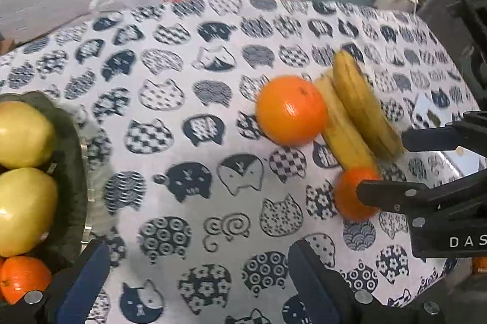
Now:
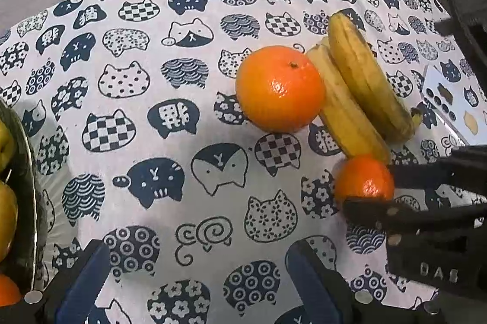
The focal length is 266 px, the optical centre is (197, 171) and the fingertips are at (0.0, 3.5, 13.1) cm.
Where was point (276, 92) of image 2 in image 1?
[289, 113]
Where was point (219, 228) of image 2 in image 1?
[240, 223]
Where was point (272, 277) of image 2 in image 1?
[282, 265]
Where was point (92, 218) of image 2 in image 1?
[132, 208]
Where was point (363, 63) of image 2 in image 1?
[360, 93]
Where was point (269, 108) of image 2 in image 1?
[282, 126]
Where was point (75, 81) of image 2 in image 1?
[118, 92]
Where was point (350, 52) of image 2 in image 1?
[350, 84]
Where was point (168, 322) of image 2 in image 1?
[195, 300]
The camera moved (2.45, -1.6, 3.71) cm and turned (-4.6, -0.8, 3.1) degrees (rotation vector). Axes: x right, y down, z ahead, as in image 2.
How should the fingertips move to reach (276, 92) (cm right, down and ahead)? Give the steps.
Same point in image 1: (289, 113)
Lens distortion: too large to triangulate
Depth ≈ 16.2 cm
Right of the camera ≈ 5.1 cm
Down from the camera ≈ -5.2 cm
From the fingertips = (right, down, depth) - fingertips = (5.1, -5.2, 16.2) - (0.0, 3.5, 13.1) = (5.1, -8.7, 3.1) cm
Between the fingers? no
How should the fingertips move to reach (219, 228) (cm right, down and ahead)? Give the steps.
Same point in image 1: (240, 223)
Lens distortion: small
Corrected for the turn = (240, 223) rotated by (4.6, 0.8, -3.1) degrees = (245, 199)
Parallax in y = 199 - 228 = -29 px
Pixels from centre = 199 - 171 = 28 px
Depth = (focal length × move down - pixels from centre × move ahead) / parallax = (266 × (-1.6) - 28 × 3.71) / (-29) = (-425.6 - 103.88) / (-29) = -529.48 / (-29) = 18.3 cm
Right of the camera ≈ 1.6 cm
Down from the camera ≈ 4.1 cm
From the fingertips = (right, down, depth) - fingertips = (1.6, 4.1, 18.3) - (0.0, 3.5, 13.1) = (1.6, 0.6, 5.2) cm
Between the fingers? no
